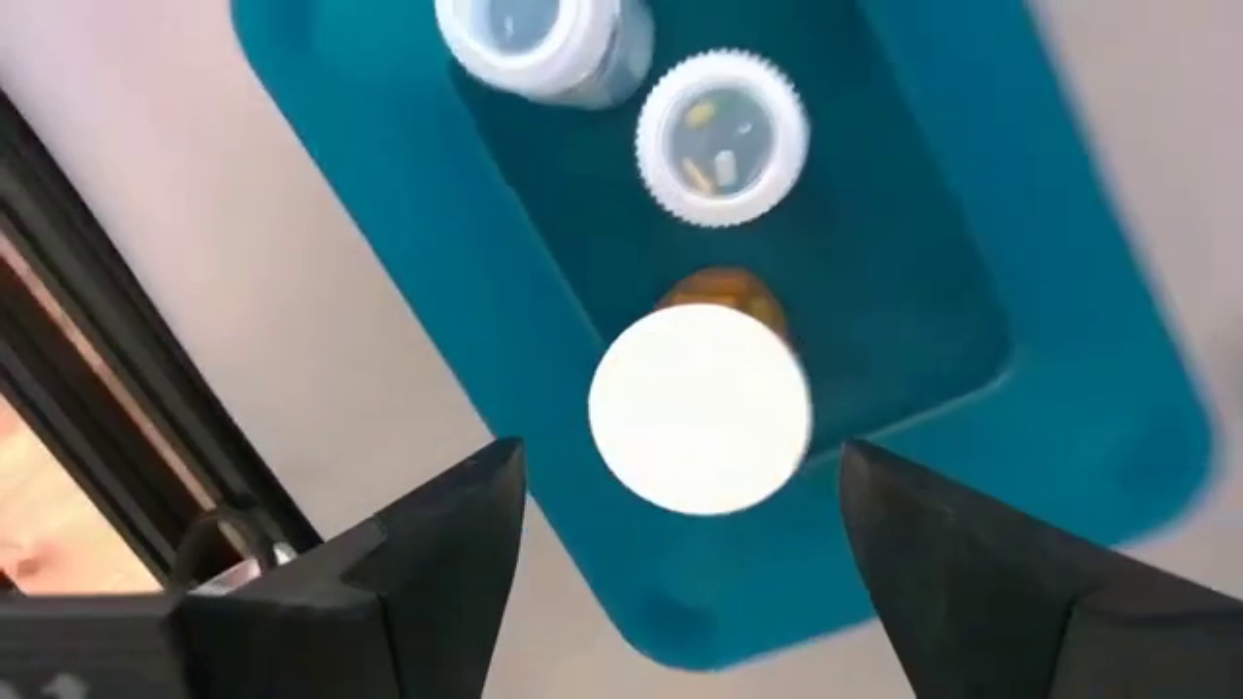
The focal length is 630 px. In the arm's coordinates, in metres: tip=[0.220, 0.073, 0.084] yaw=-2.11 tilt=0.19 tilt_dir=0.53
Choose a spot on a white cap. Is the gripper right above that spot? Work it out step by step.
White cap: at (702, 397)
Spot straight below the gripper: (688, 448)
Gap right in the image ≈ 0.002 m
Gap up in the image ≈ 0.010 m
Image right, in the arm's axes = (cos(yaw), sin(yaw)) = (cos(-2.11), sin(-2.11)) = (-0.513, -0.858)
Image up, in the arm's axes = (-sin(yaw), cos(yaw)) = (0.858, -0.513)
Move = gap right * image right + gap up * image up = 0.002 * (-0.513, -0.858) + 0.010 * (0.858, -0.513) = (0.008, -0.007) m
Goal = tip + move = (0.220, 0.073) + (0.008, -0.007) = (0.228, 0.066) m
Distance to move = sqrt(0.008^2 + (-0.007)^2) = 0.011 m
Lined up (within 0.02 m)? 0.011 < 0.02, so yes
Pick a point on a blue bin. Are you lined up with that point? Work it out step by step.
Blue bin: at (939, 253)
Spot straight below the gripper: (688, 448)
Gap right in the image ≈ 0.061 m
Gap up in the image ≈ 0.030 m
Image right, in the arm's axes = (cos(yaw), sin(yaw)) = (cos(-2.11), sin(-2.11)) = (-0.513, -0.858)
Image up, in the arm's axes = (-sin(yaw), cos(yaw)) = (0.858, -0.513)
Move = gap right * image right + gap up * image up = 0.061 * (-0.513, -0.858) + 0.030 * (0.858, -0.513) = (-0.006, -0.068) m
Goal = tip + move = (0.220, 0.073) + (-0.006, -0.068) = (0.214, 0.005) m
Distance to move = sqrt((-0.006)^2 + (-0.068)^2) = 0.068 m
Lined up (within 0.02 m)? 0.068 >= 0.02, so no
